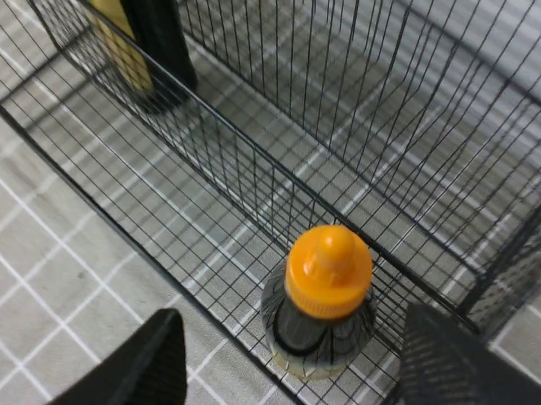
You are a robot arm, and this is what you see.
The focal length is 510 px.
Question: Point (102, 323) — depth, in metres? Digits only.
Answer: 0.369

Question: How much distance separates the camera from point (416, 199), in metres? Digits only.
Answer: 0.401

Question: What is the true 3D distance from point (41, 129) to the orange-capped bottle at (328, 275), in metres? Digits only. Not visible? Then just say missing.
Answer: 0.345

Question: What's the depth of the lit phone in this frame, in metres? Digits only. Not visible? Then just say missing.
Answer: missing

